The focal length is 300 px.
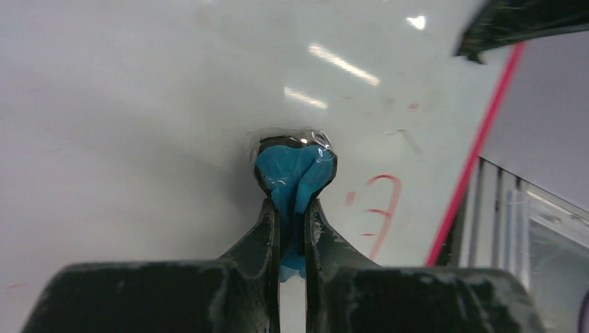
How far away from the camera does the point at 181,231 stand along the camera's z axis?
0.509ft

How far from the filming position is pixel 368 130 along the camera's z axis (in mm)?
158

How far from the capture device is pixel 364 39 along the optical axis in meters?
0.138

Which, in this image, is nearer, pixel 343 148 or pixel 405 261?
pixel 343 148

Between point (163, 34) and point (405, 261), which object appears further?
point (405, 261)

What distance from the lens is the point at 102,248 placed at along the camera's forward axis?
0.146 metres

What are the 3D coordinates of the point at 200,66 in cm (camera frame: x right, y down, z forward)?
(-4.1, -4.2, 12.4)

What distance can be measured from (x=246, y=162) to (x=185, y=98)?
39 mm

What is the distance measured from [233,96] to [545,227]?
459 millimetres

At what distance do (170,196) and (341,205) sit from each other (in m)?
0.092

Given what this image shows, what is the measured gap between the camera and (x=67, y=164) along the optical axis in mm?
126

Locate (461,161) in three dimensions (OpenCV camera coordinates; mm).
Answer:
(98, -4, 181)

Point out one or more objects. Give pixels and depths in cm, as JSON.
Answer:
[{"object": "blue eraser", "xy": [294, 166], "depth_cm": 11.6}]

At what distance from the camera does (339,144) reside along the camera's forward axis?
157 mm

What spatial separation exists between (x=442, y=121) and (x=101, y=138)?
16.9 centimetres

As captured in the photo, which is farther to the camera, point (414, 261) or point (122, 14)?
point (414, 261)

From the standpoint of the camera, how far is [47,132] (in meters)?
0.119

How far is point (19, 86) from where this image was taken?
0.111 meters
